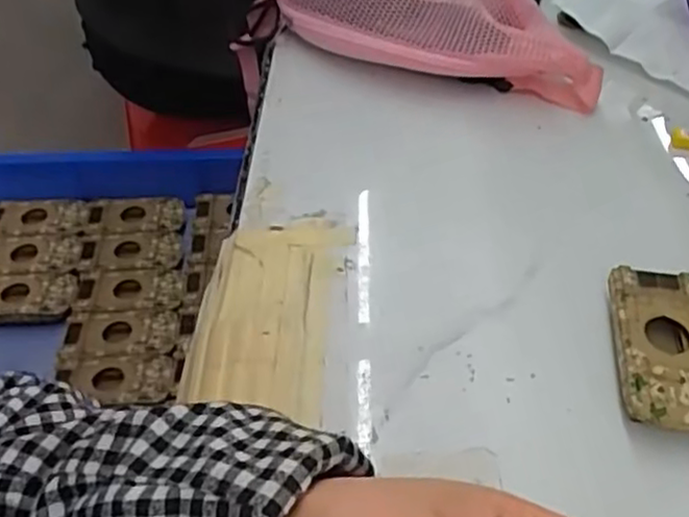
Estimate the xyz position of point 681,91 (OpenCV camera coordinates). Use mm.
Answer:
(282, -140, 549)

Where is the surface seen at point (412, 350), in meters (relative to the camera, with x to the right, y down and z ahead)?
(0.038, 0.049, 0.382)

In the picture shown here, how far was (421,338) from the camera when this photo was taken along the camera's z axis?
0.388m

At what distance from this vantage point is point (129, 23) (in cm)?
86.7

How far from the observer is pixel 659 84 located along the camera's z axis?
558mm

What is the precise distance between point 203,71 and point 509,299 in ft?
2.064

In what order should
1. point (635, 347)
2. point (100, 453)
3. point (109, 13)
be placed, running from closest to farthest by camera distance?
point (100, 453) → point (635, 347) → point (109, 13)

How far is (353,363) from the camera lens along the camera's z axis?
380mm

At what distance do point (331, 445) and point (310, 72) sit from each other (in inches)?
15.16

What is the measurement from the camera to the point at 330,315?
40.6 cm

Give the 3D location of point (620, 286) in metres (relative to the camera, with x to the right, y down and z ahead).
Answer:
(0.156, 0.016, 0.383)

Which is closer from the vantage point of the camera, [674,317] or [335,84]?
[674,317]

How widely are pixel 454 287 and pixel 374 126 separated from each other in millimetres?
163

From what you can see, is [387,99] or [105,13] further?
[105,13]

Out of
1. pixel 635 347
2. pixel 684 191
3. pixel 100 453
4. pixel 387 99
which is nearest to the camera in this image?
pixel 100 453

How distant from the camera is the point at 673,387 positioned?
339 mm

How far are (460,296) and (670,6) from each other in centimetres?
40.2

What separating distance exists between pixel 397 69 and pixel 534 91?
11.2 centimetres

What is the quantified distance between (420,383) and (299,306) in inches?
3.28

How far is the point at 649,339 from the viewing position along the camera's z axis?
36.0 centimetres

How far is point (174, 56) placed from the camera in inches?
35.29

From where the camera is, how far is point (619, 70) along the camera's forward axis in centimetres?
56.9

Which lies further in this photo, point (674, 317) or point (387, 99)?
point (387, 99)
